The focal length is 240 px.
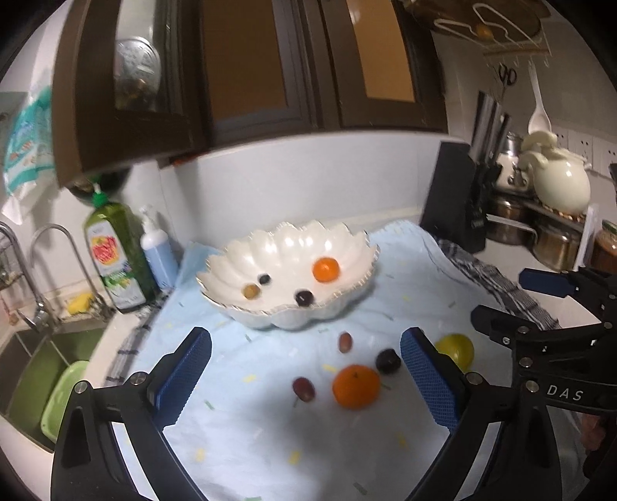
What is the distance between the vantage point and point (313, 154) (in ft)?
1.502

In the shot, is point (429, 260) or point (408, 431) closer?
point (408, 431)

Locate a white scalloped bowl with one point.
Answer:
(362, 265)

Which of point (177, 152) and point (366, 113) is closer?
point (177, 152)

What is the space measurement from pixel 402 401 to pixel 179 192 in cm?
51.6

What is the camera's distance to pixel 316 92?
1.533 ft

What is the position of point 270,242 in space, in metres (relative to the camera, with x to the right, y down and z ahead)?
(-0.073, -0.039, 0.485)

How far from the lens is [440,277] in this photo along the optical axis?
36.6 centimetres

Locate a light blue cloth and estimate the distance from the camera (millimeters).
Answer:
(269, 443), 173 millimeters

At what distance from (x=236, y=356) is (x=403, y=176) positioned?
1.727 feet

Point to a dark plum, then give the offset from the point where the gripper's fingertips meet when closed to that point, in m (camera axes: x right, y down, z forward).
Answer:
[387,360], offset (0.088, 0.070, 0.096)

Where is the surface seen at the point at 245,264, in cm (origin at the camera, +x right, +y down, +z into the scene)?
(-11.7, 0.5, 45.3)

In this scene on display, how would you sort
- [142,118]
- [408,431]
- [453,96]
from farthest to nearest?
[453,96] > [142,118] > [408,431]

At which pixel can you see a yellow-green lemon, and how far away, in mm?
(459,348), 191 mm

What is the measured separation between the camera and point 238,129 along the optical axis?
1.728 ft

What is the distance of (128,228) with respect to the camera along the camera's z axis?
0.357 m

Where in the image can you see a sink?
[39,370]

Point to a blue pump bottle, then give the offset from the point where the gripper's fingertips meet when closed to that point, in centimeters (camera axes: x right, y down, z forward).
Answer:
(157, 250), offset (-28.8, -5.7, 26.8)

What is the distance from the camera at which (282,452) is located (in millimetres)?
164

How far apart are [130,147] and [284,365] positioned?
1.095 feet

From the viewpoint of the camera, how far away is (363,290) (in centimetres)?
30.8

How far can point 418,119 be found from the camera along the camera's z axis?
1.709ft

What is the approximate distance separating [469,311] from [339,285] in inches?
8.23
